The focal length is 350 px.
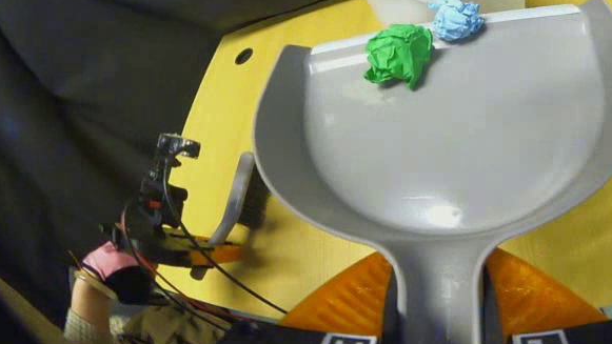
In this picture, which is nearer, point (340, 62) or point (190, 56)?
point (340, 62)

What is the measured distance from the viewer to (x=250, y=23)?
2.874 feet

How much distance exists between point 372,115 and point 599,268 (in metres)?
0.334

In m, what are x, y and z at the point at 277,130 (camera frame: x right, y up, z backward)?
(-0.016, 0.024, -0.184)

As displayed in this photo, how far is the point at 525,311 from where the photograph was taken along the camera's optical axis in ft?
0.263

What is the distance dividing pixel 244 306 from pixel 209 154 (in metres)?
0.364

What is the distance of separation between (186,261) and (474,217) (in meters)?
0.372

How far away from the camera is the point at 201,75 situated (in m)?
0.964

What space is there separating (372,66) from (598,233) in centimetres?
33.9

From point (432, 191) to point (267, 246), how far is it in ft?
1.400

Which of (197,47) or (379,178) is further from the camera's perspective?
(197,47)

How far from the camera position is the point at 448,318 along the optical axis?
0.099m

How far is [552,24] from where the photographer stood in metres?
0.127

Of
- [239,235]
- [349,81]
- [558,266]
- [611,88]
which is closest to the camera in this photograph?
[611,88]

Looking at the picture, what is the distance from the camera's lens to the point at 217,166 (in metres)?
0.687

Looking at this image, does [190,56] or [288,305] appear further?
[190,56]

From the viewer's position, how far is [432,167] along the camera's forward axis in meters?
0.153

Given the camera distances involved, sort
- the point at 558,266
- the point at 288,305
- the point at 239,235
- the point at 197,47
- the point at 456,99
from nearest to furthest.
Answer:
the point at 456,99 < the point at 558,266 < the point at 288,305 < the point at 239,235 < the point at 197,47

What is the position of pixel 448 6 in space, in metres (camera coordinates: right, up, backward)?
(0.074, 0.104, -0.153)

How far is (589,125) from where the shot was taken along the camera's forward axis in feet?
0.360

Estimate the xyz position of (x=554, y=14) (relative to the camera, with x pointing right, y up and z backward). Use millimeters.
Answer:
(131, 97, -126)

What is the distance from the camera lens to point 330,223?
14.3 centimetres

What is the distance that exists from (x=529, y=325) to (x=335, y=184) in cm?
12.3
